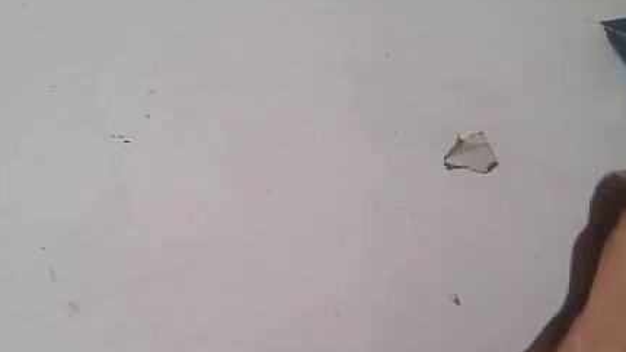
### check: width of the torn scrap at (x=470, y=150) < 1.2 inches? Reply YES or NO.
YES

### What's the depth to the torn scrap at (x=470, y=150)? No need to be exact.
~12 inches

